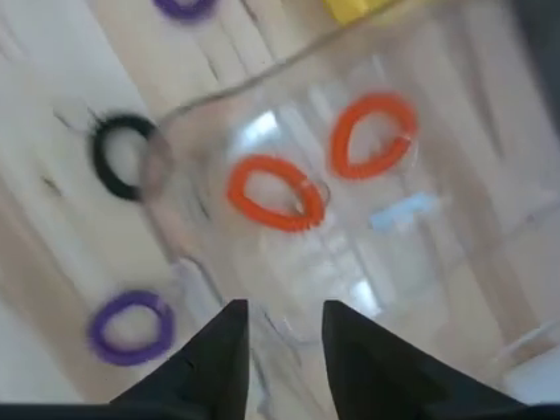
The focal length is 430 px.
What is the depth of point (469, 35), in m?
0.262
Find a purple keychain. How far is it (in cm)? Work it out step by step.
Location: (113, 353)
Opposite edges: (89, 327), (172, 327)
Span in the image = 172 - 89 = 83 px
True span ~ 5.1 cm
Depth = focal length * true span / span in the image = 430 * 5.1 / 83 = 26.4 cm
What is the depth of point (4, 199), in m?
0.253
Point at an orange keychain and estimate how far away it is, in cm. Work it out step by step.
Location: (385, 104)
Opposite edges: (331, 136), (415, 136)
Span in the image = 415 - 331 = 84 px
True span ~ 5.1 cm
Depth = focal length * true span / span in the image = 430 * 5.1 / 84 = 26.1 cm
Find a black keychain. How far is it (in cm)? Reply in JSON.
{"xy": [121, 121], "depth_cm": 25.0}
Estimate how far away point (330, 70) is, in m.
0.258
